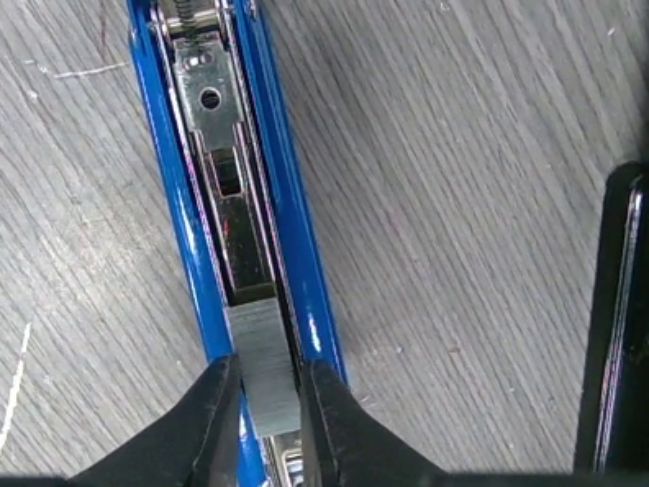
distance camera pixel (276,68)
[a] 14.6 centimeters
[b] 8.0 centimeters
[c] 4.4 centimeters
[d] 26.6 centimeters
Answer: a
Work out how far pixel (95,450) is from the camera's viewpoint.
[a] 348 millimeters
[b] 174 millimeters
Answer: b
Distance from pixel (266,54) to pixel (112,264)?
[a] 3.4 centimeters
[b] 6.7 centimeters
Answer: b
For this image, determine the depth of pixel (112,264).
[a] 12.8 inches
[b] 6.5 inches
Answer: b
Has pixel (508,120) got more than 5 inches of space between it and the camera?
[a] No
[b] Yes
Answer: b
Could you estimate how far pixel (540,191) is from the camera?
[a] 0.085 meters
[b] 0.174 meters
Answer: b
